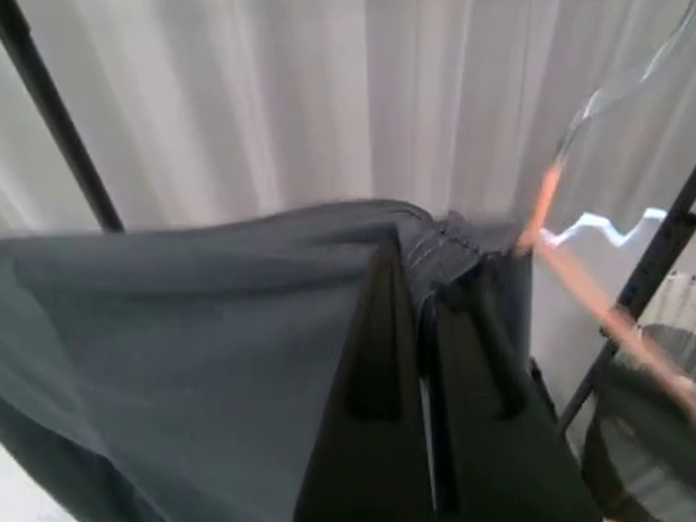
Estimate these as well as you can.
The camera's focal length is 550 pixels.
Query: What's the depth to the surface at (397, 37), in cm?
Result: 114.2 cm
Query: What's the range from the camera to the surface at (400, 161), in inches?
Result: 55.1 in
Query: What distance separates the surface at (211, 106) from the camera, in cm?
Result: 122.3 cm
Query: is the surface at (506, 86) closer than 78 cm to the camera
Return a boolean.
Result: false
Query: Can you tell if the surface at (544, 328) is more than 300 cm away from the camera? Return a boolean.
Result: false
